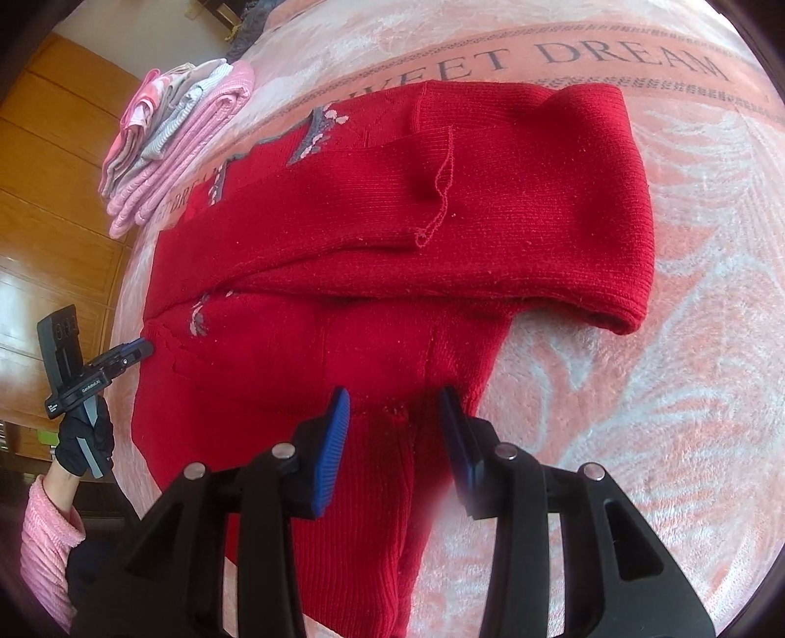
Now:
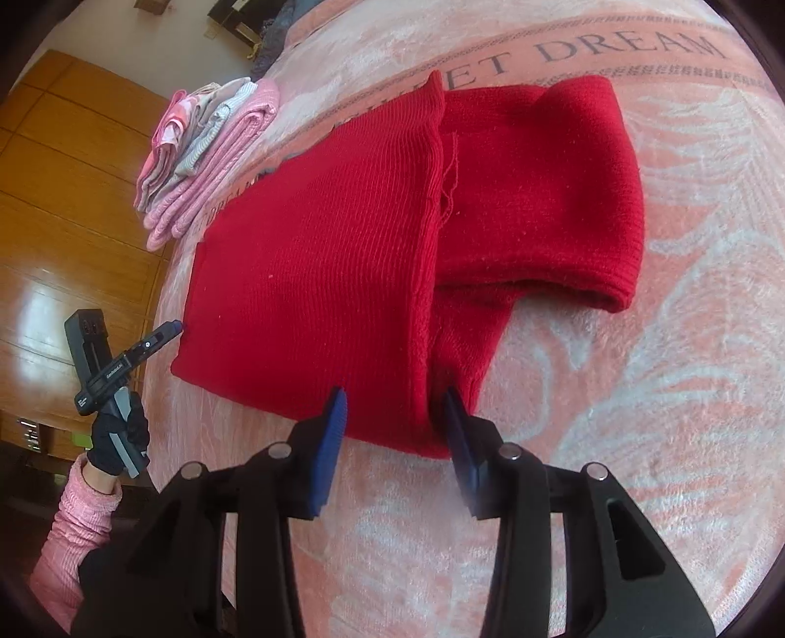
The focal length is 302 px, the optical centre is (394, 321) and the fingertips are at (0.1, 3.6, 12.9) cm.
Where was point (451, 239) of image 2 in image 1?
[446, 244]
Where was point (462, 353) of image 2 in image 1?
[458, 369]
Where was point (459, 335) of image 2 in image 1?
[454, 349]
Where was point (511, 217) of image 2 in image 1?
[515, 224]
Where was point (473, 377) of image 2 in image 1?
[469, 395]
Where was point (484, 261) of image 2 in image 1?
[490, 275]
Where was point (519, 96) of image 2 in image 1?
[522, 95]
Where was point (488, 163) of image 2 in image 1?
[487, 163]
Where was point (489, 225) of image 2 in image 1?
[490, 231]
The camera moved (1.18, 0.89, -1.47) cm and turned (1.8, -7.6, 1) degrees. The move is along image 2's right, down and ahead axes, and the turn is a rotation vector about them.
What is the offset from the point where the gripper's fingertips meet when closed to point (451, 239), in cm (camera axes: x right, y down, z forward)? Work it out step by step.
In image 1: (446, 244)
Lens distortion: small
Corrected for the turn = (446, 244) rotated by (-1.8, 7.6, -1) degrees = (487, 250)
Parallax in x = 487 − 451 = 36 px
Pixels from centre = 487 − 394 = 93 px
Depth = (focal length × move right − pixels from centre × move ahead) / parallax = (302 × 1.18 − 93 × (-1.47)) / 36 = (356.36 − (-136.71)) / 36 = 493.07 / 36 = 13.7 cm
Right of the camera ≈ 2.7 cm
Down from the camera ≈ -3.9 cm
From the fingertips = (right, down, depth) − fingertips = (2.7, -3.9, 13.7) − (0.1, 3.6, 12.9) = (2.6, -7.5, 0.8) cm
Between the fingers? no
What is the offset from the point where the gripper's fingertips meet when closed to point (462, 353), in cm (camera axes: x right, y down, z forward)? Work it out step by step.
In image 1: (458, 369)
Lens distortion: small
Corrected for the turn = (458, 369) rotated by (-1.8, 7.6, -1) degrees = (503, 379)
Parallax in x = 503 − 462 = 41 px
Pixels from centre = 503 − 394 = 109 px
Depth = (focal length × move right − pixels from centre × move ahead) / parallax = (302 × 1.18 − 109 × (-1.47)) / 41 = (356.36 − (-160.23)) / 41 = 516.59 / 41 = 12.6 cm
Right of the camera = (x − centre x) × depth / focal length = (462 − 394) × 12.6 / 302 = 2.8 cm
Down from the camera = (y − centre y) × depth / focal length = (353 − 321) × 12.6 / 302 = 1.3 cm
From the fingertips = (right, down, depth) − fingertips = (2.8, 1.3, 12.6) − (0.1, 3.6, 12.9) = (2.7, -2.3, -0.3) cm
Between the fingers? no
